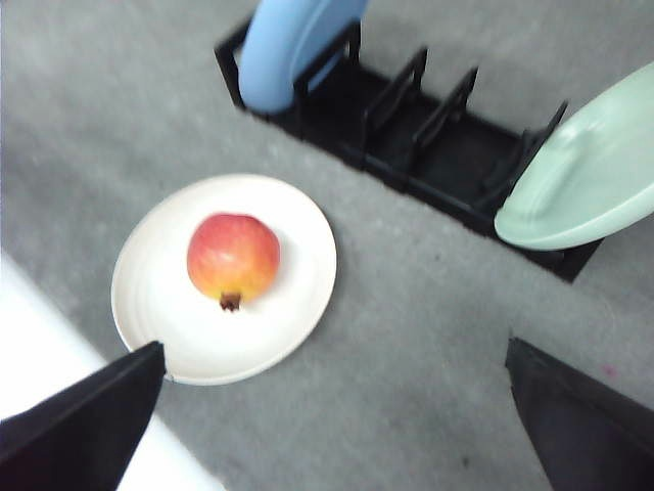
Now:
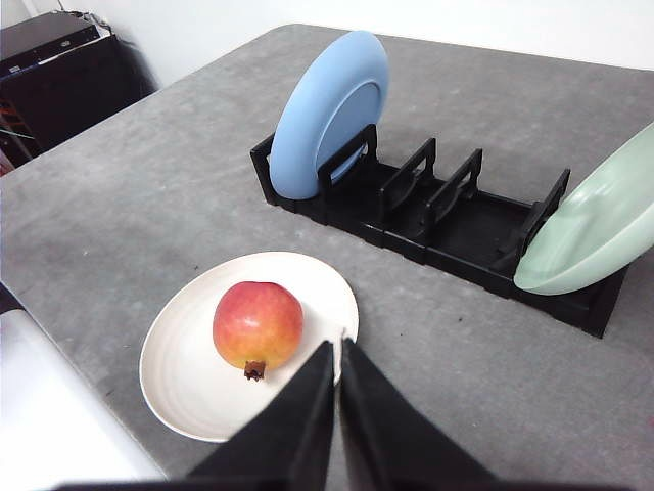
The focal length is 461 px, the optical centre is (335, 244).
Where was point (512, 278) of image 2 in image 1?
[493, 220]
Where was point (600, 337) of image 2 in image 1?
[570, 282]
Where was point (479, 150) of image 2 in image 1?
[474, 70]
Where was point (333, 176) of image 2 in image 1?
[310, 84]
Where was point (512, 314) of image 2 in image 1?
[488, 254]
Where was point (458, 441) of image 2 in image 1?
[426, 380]
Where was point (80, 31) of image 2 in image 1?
out of view
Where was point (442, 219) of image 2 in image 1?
[427, 144]
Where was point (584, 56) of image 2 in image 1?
out of view
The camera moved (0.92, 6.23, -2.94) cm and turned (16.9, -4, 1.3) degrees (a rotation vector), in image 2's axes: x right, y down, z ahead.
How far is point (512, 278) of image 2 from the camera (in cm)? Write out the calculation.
Match in image 1: (493, 220)
Lens distortion: small
Without the rotation = (493, 220) rotated by (-16.9, 4, -1.3) degrees = (536, 355)
Parallax in y = 355 - 278 = 77 px
Pixels from centre = 355 - 244 = 111 px
Depth = (focal length · move down - pixels from centre · move ahead) / parallax = (461 · 6.23 - 111 · (-2.94)) / 77 = (2872.03 - (-326.34)) / 77 = 3198.37 / 77 = 41.5 cm
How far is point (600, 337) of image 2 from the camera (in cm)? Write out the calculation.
Match in image 1: (570, 282)
Lens distortion: small
Without the rotation = (570, 282) rotated by (-16.9, 4, -1.3) degrees = (634, 425)
Parallax in y = 425 - 337 = 88 px
Pixels from centre = 425 - 244 = 181 px
Depth = (focal length · move down - pixels from centre · move ahead) / parallax = (461 · 6.23 - 181 · (-2.94)) / 88 = (2872.03 - (-532.14)) / 88 = 3404.17 / 88 = 38.7 cm
